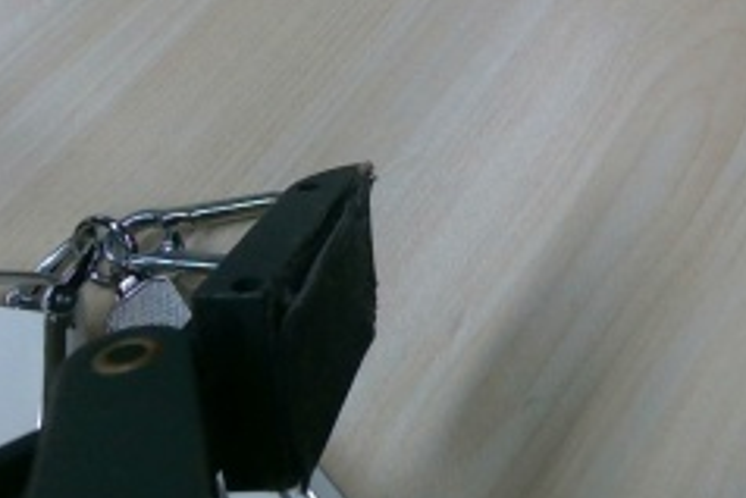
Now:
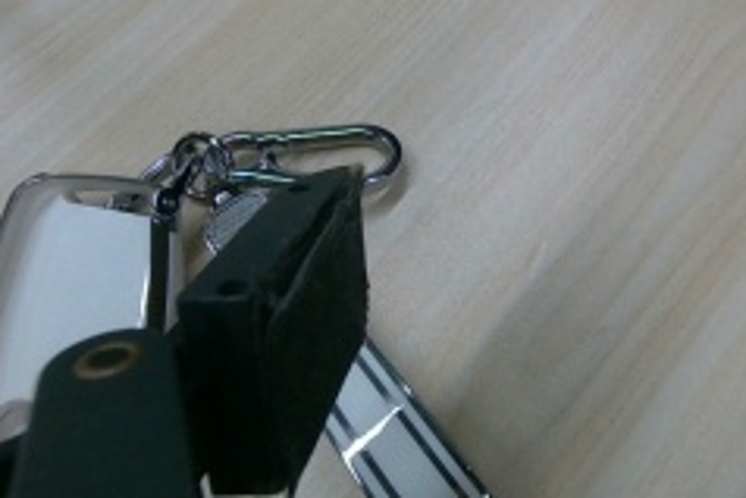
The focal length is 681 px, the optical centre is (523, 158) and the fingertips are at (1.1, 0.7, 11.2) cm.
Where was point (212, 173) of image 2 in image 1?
[113, 261]
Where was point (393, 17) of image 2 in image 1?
[307, 70]
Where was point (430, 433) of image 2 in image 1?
out of view
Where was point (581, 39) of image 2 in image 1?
[505, 81]
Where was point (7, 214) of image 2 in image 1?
out of view
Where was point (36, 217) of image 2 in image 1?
out of view
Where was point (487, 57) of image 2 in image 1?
[406, 108]
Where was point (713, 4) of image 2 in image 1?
[644, 33]
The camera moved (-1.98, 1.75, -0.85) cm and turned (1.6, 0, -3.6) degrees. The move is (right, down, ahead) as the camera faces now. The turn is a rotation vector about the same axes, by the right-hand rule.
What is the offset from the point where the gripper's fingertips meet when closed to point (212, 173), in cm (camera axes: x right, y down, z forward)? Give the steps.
In image 1: (113, 261)
Lens distortion: small
With the camera's turn undone = (113, 261) rotated by (-1.6, 0, 3.6) degrees = (105, 254)
Shift in x = 105 - 212 = -107 px
Pixels from centre = 105 - 523 = -418 px
Depth = (focal length × move right - pixels from centre × move ahead) / shift = (681 × (-1.98) - (-418) × (-0.85)) / (-107) = (-1348.38 - 355.3) / (-107) = -1703.68 / (-107) = 15.9 cm
Right of the camera = (x - centre x) × depth / focal length = (212 - 523) × 15.9 / 681 = -7.3 cm
Down from the camera = (y - centre y) × depth / focal length = (173 - 158) × 15.9 / 681 = 0.4 cm
Offset = (right, down, depth) - fingertips = (-7.3, 0.4, 15.9) - (1.1, 0.7, 11.2) = (-8.4, -0.3, 4.7) cm
Between the fingers? no
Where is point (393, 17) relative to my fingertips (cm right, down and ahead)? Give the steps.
In image 1: (307, 70)
Lens distortion: small
With the camera's turn undone = (307, 70) rotated by (-1.6, 0, 3.6) degrees = (313, 76)
Shift in x = 313 - 393 = -80 px
Pixels from centre = 313 - 523 = -210 px
Depth = (focal length × move right - pixels from centre × move ahead) / shift = (681 × (-1.98) - (-210) × (-0.85)) / (-80) = (-1348.38 - 178.5) / (-80) = -1526.88 / (-80) = 19.1 cm
Right of the camera = (x - centre x) × depth / focal length = (393 - 523) × 19.1 / 681 = -3.6 cm
Down from the camera = (y - centre y) × depth / focal length = (17 - 158) × 19.1 / 681 = -4.0 cm
Offset = (right, down, depth) - fingertips = (-3.6, -4.0, 19.1) - (1.1, 0.7, 11.2) = (-4.7, -4.7, 7.9) cm
Between the fingers? no
